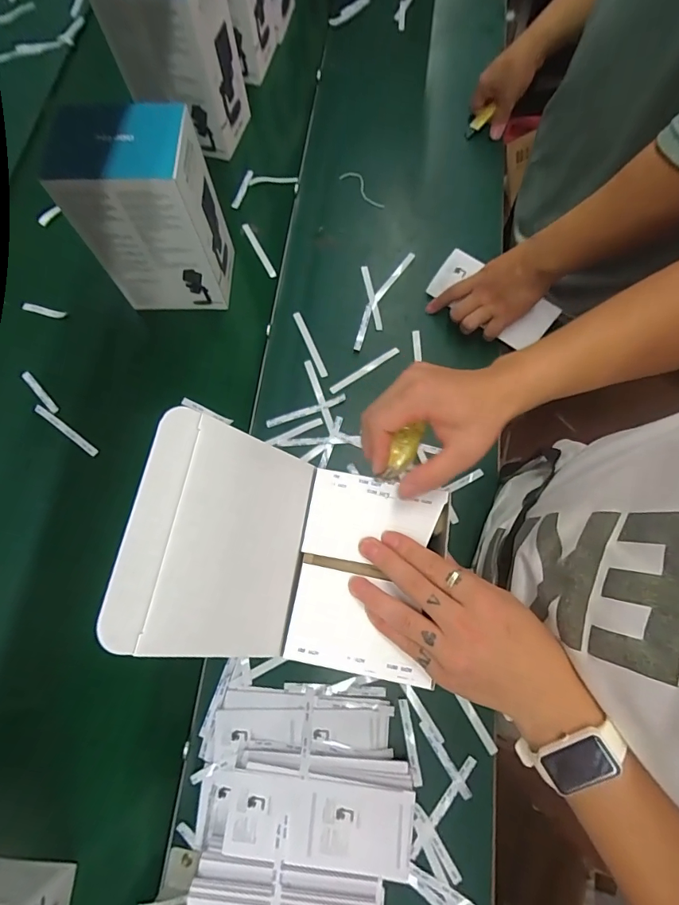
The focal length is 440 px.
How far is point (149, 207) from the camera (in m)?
0.551
